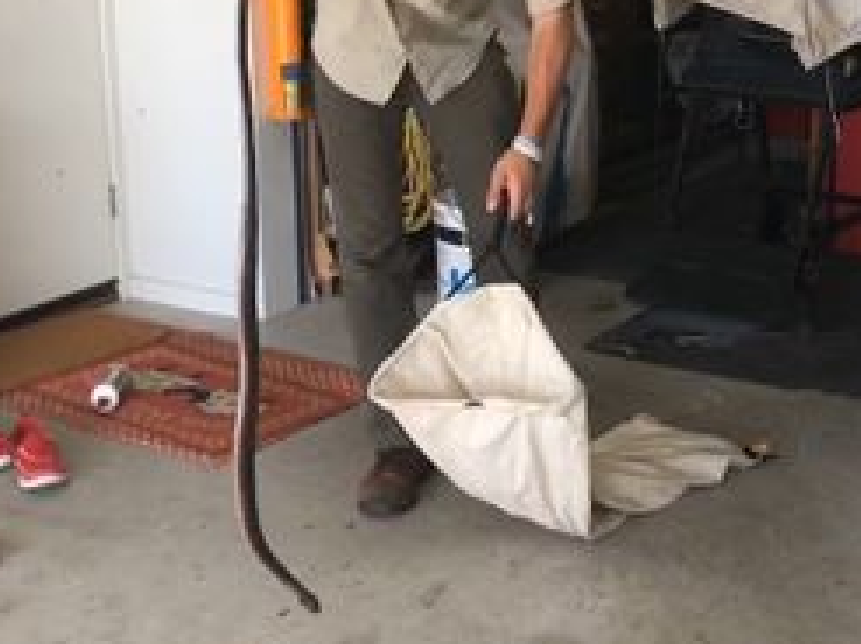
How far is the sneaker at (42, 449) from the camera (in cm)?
308.2
